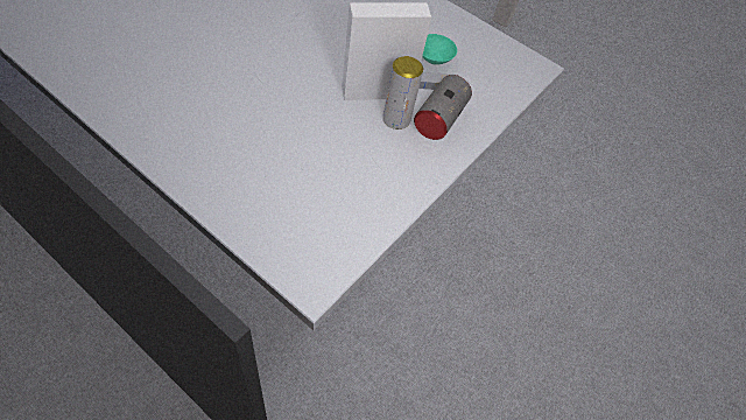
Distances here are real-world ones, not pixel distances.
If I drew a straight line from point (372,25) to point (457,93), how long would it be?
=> 203 millimeters
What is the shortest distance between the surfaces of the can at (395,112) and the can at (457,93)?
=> 7 millimeters
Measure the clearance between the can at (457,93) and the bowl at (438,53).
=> 60 millimeters
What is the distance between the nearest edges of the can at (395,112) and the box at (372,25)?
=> 29 millimeters
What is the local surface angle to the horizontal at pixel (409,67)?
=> 0°
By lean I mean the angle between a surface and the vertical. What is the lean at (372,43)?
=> 0°
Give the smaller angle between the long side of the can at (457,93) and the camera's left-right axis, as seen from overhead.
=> 60°
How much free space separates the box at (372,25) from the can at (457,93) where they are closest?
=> 36 millimeters
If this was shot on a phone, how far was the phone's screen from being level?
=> 35°
